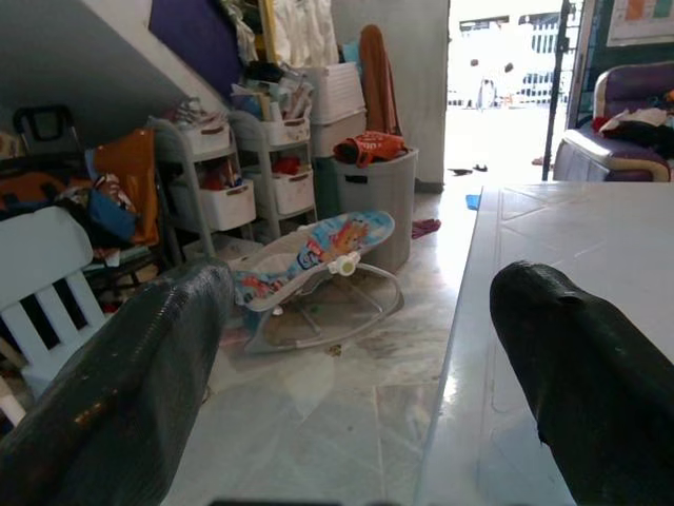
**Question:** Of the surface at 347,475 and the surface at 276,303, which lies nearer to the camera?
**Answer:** surface at 347,475

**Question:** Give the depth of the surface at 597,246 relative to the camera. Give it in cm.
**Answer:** 45.7

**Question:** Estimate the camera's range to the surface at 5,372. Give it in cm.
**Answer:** 105.0

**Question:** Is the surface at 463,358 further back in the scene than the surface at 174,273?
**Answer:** Yep

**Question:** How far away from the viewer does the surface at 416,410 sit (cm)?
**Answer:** 113.9

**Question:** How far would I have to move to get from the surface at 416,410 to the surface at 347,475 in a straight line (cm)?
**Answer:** 26.3

